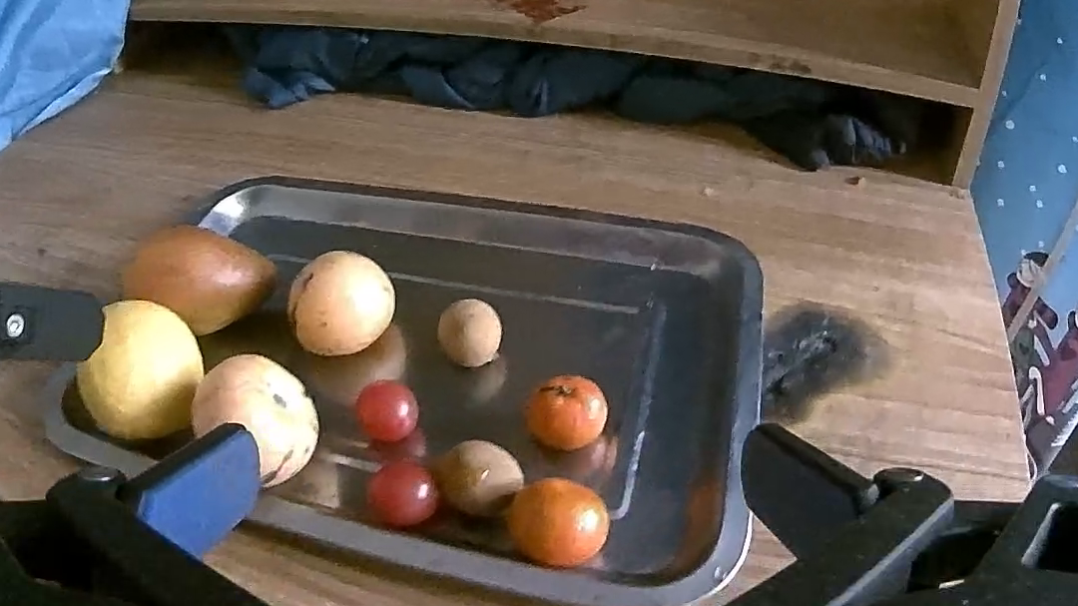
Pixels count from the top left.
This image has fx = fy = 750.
The real width of the tomato at 388,411 is roughly 2.5 cm.
Measured from the camera, the round tan fruit at 139,380 is 26.2 cm away.
A straight line from the round tan fruit at 139,380 to the tomato at 388,411 would be 9.9 cm long.
